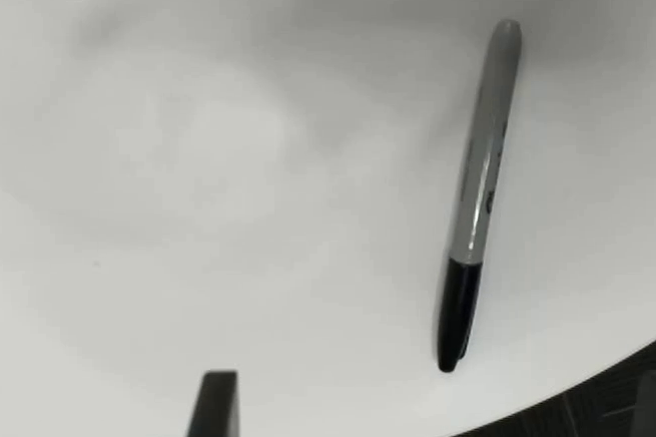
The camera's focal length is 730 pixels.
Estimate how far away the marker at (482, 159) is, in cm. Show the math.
Real size ≈ 13.6 cm
Opposite edges: (444, 372), (508, 19)
Size in the image = √((508 − 444)² + (372 − 19)²) = 359 px
Depth = focal length × real size ÷ size in the image = 730 × 13.6 ÷ 359 = 27.7 cm
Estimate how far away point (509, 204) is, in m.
0.280
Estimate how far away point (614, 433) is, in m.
1.182
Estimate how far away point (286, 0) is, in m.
0.249
